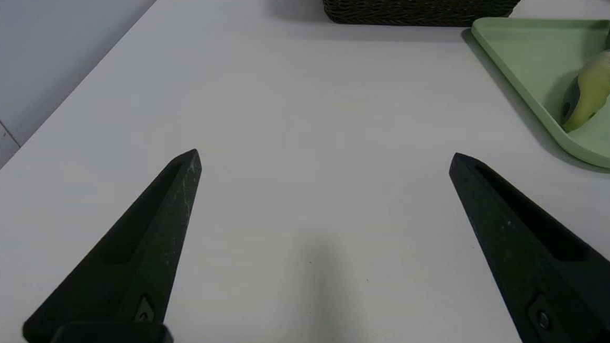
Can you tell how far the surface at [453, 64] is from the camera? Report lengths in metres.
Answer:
Roughly 0.365 metres
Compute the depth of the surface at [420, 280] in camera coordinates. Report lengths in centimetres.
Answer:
Roughly 18.7 centimetres
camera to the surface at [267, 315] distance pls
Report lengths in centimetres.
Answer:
Roughly 17.1 centimetres
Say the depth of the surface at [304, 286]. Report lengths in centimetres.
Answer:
Roughly 18.3 centimetres
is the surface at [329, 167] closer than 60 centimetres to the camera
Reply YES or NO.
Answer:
YES
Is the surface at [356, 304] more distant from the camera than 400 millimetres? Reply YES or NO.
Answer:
NO
